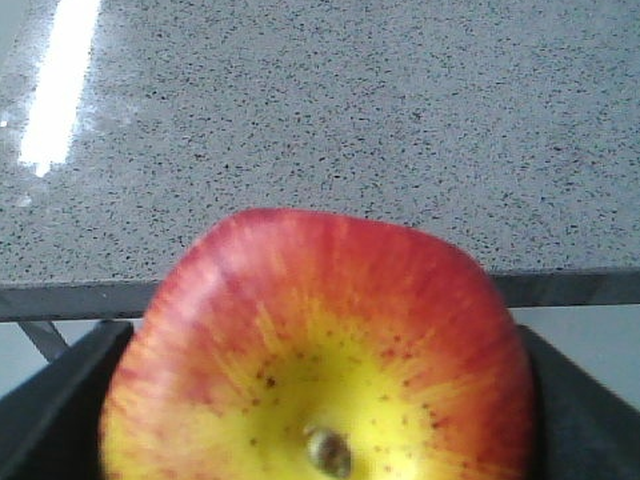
> Which is the far one, the surface at 210,175 or the surface at 354,323?
That's the surface at 210,175.
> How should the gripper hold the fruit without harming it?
Grip it gently but firmly around its sides so that it doesn't bruise or slip.
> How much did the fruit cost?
I can't tell its price from the photo.
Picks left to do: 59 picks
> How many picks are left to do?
There are 59 picks left to do.
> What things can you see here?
I can see a red and yellow apple, dark gripper fingers on either side of it, and a grey speckled tabletop.
